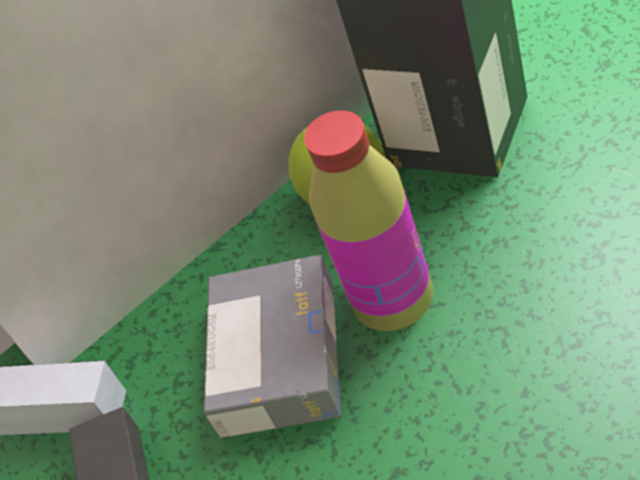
**Less than 1000 mm between the lens and the box at (271, 348)? Reply YES or NO.**
YES

**Estimate the distance from the camera to point (187, 210).**
678 mm

**If I'm looking through this camera, how far away is the bottle at (366, 224)?**
558 mm

**Point (347, 98) or point (375, 14), which one's closer?**
Point (375, 14)

**What distance separates point (482, 45) from the camera?**
616 mm

**Camera distance of point (255, 56)?**
654 mm

**what is distance of point (109, 270) to the camera**
660 mm

**What is the distance between the camera and point (391, 345)?**
621 mm

